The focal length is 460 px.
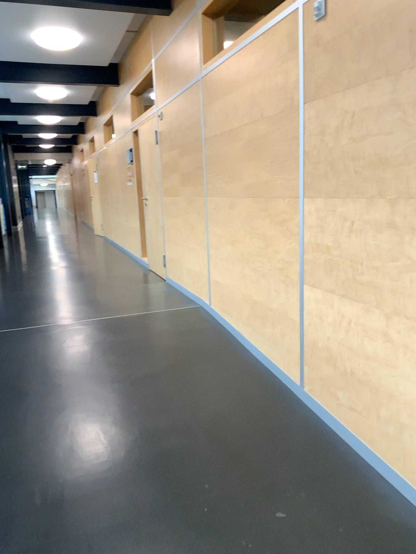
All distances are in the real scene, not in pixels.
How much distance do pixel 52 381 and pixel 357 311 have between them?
6.59ft

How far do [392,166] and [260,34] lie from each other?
1.43 meters

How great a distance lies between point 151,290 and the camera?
16.2 ft

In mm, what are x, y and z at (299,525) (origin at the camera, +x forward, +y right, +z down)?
(1858, 371, 1031)

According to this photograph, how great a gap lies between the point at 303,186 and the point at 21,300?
3288 millimetres

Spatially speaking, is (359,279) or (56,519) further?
(359,279)

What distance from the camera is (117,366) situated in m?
3.27

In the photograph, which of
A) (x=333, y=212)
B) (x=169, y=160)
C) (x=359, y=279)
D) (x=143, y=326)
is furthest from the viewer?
(x=169, y=160)

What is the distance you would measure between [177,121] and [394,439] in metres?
3.59

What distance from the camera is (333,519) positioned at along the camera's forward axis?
189 cm

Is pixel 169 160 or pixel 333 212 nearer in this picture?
pixel 333 212

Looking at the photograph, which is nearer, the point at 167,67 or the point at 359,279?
the point at 359,279

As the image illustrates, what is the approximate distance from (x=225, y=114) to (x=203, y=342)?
1771 millimetres

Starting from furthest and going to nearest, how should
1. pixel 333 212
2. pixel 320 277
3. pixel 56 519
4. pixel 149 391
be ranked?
pixel 149 391
pixel 320 277
pixel 333 212
pixel 56 519

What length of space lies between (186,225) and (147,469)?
2782 millimetres

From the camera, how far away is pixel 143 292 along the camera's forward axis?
494 cm

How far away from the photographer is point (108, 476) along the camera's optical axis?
214cm

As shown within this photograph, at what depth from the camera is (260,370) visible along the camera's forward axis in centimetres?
319

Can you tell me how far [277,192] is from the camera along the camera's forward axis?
286 cm

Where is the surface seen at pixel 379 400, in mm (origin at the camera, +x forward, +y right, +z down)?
(2104, 787, 593)

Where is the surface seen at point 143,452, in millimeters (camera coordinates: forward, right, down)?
(2316, -323, 914)

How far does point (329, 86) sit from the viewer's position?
2238mm

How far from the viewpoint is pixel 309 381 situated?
2734 mm
